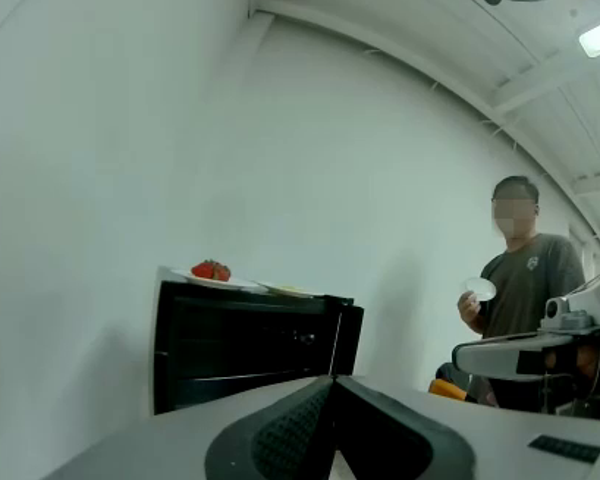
Of the two, the surface at (434, 313) and the surface at (514, 171), the farther is the surface at (514, 171).
Of the two, the surface at (280, 213) and the surface at (449, 171), the farther is the surface at (449, 171).
The scene depth at the surface at (401, 351) is 1.20 metres.
Measured from the camera, the surface at (213, 187) is 1.09 metres away.
The camera's distance to the surface at (329, 179) comes out to 1.20 metres.
A string stretched from the surface at (280, 213) to the surface at (401, 351) would measure 1.12 metres.
